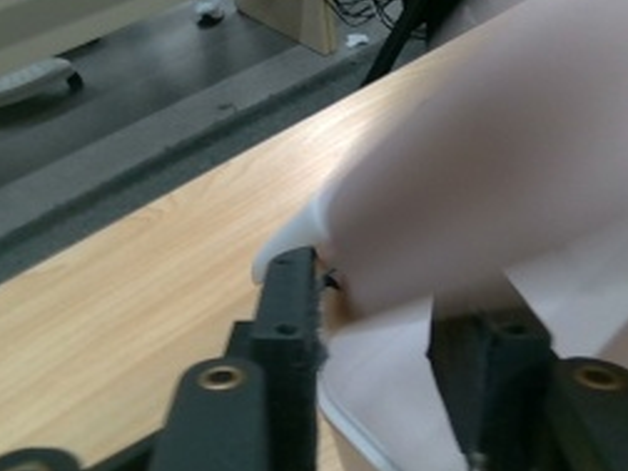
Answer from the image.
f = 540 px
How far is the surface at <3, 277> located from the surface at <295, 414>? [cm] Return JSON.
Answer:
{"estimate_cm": 136.7}
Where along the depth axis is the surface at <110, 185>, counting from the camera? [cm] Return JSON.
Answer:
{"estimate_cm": 142.5}
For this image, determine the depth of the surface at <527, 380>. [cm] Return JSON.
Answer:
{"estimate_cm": 7.5}
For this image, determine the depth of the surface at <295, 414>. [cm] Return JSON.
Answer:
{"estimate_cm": 7.6}
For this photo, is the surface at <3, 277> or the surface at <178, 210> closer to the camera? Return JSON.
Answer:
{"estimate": "surface at <178, 210>"}
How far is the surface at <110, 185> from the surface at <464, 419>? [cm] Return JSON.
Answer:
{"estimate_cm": 146.0}
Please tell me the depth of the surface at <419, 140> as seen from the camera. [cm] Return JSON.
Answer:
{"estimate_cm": 8.7}
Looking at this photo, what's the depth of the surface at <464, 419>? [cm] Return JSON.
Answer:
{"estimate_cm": 8.4}
